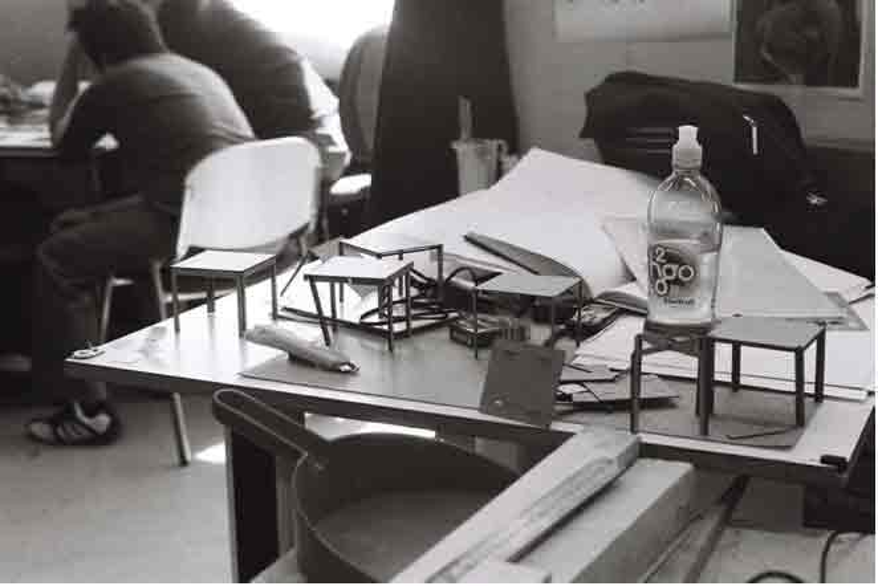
- Do you know how wide the plastic water bottle at (683, 243) is (m)? A rough figure will do. Tell me briefly.
- Close to 0.1m.
- Can you estimate how wide the cup at (478, 162) actually is (m)? A rough figure will do. Tell me briefly.
- My estimate is 0.1m.
- From where this photo was taken, how far away is the plastic water bottle at (683, 243) (m)? A rough figure will do. Tell me briefly.
- Looks like 2.3m.
- Please tell me how long the small table model at (736, 340) is. Give it in m. A rough figure will do. Tell me briefly.
- 0.2m end to end.
- Which lies at a shorter distance from the camera: the small table model at (736, 340) or the cup at (478, 162)? Tell me briefly.
- The small table model is nearer the lens.
